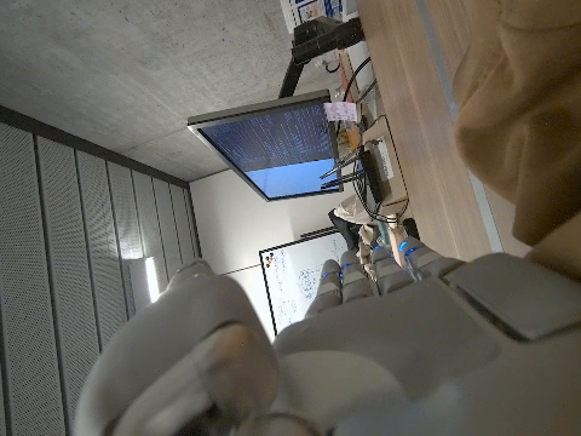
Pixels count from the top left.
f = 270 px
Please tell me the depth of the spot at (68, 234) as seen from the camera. Around 146.4 centimetres
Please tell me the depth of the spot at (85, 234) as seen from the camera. Around 155.1 centimetres
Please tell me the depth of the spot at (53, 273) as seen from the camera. Around 135.0 centimetres
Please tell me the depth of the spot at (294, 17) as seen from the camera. Around 94.6 centimetres
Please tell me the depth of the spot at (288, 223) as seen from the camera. Around 239.3 centimetres
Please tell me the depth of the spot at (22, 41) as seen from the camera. Around 108.1 centimetres
